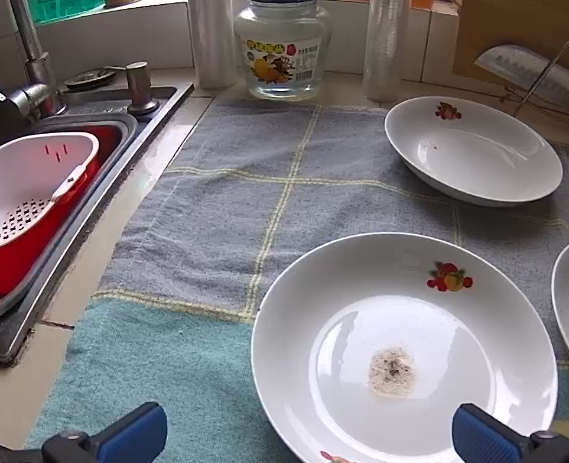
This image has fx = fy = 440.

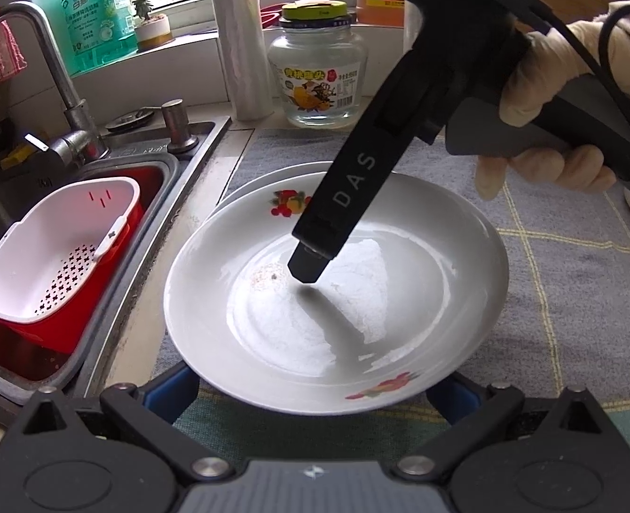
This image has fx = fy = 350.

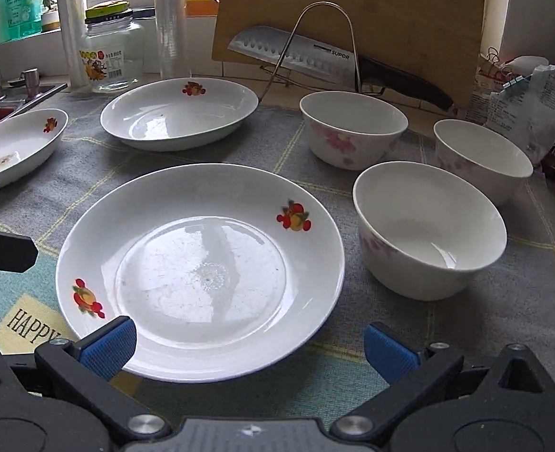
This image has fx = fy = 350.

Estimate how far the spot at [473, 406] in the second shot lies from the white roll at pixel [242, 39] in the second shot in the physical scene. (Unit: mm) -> 430 millimeters
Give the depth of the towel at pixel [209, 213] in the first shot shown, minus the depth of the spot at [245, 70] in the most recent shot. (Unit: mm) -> -182 millimeters
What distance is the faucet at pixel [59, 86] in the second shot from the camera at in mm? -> 341 millimeters
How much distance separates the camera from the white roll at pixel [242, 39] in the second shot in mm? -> 360 millimeters
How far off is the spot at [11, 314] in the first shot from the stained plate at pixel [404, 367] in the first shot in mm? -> 315 millimeters
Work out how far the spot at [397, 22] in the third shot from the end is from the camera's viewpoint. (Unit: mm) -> 464 millimeters
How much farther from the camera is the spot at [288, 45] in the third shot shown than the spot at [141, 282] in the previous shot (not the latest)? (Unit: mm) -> 159 millimeters
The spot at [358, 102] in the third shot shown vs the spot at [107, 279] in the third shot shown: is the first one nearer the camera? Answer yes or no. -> No
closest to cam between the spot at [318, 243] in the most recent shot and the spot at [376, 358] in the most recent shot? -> The spot at [376, 358] in the most recent shot
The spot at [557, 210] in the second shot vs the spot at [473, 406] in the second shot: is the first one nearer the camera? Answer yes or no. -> No
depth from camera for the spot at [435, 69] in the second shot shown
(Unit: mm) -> 104 millimeters
